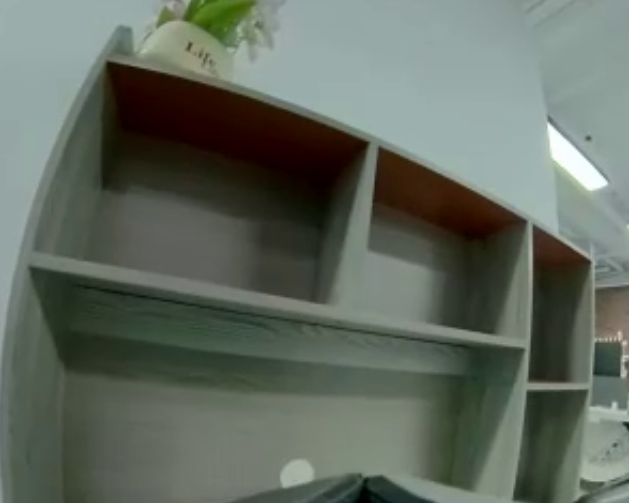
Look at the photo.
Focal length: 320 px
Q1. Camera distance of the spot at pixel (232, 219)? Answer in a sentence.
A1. The spot at pixel (232, 219) sits 17.6 in from the camera.

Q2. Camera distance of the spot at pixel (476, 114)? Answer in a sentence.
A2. The spot at pixel (476, 114) sits 28.1 in from the camera.

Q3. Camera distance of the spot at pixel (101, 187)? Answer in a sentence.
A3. The spot at pixel (101, 187) sits 15.5 in from the camera.

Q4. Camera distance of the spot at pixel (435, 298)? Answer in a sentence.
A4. The spot at pixel (435, 298) sits 21.1 in from the camera.

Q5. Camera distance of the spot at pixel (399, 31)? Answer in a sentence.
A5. The spot at pixel (399, 31) sits 26.9 in from the camera.

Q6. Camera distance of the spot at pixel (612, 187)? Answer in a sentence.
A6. The spot at pixel (612, 187) sits 110.1 in from the camera.

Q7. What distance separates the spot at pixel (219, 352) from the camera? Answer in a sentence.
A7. The z-distance from the camera to the spot at pixel (219, 352) is 15.5 in.

